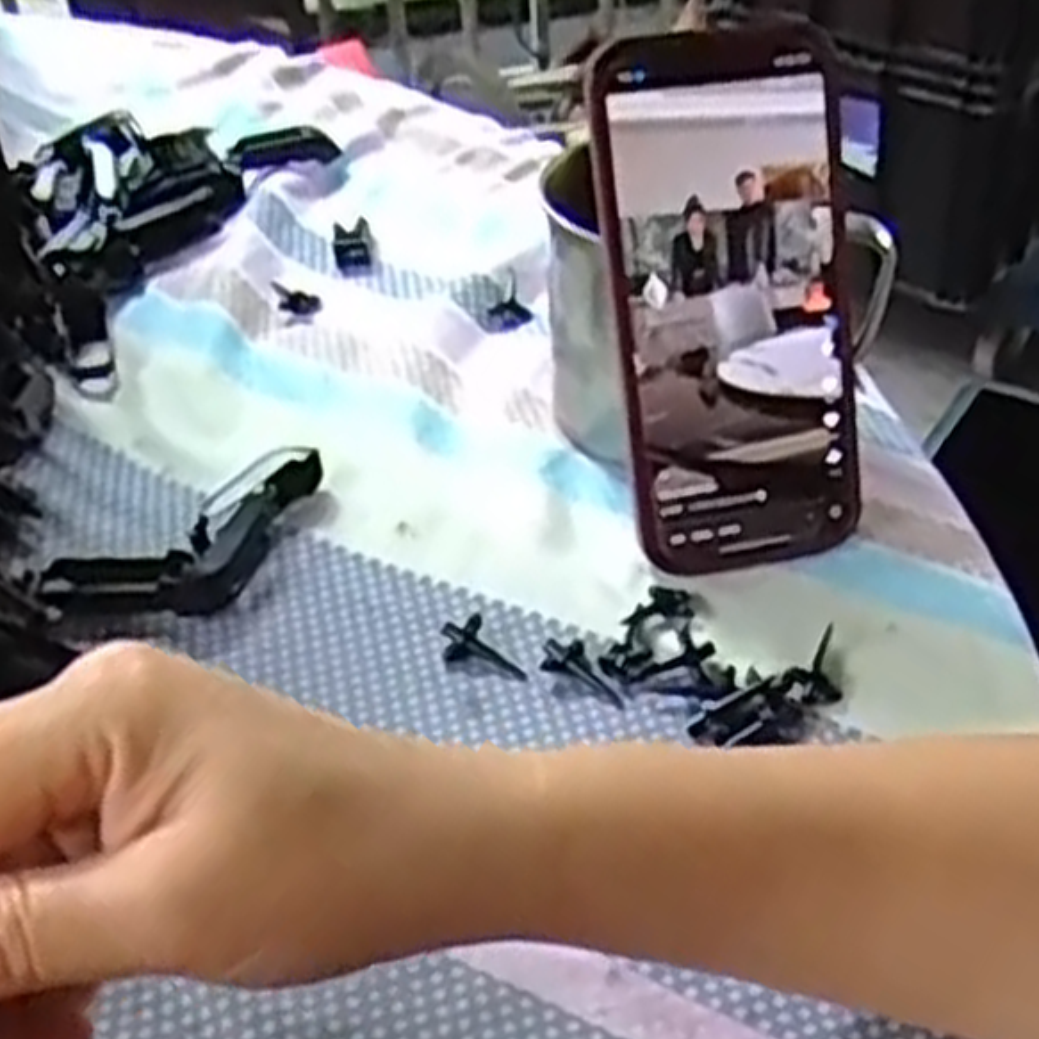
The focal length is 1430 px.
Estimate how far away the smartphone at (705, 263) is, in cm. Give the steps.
Opposite edges: (705, 30), (757, 566)
True size across the line of sight ≈ 16.7 cm
Apparent size = √((757 - 705)² + (566 - 30)²) = 539 px
Depth = focal length × true size / apparent size = 1430 × 16.7 / 539 = 44.3 cm
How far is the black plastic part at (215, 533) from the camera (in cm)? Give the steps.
Opposite edges: (35, 599), (320, 455)
True size across the line of sight ≈ 10.3 cm
Apparent size = √((320 - 35)² + (599 - 455)²) = 319 px
Depth = focal length × true size / apparent size = 1430 × 10.3 / 319 = 46.2 cm
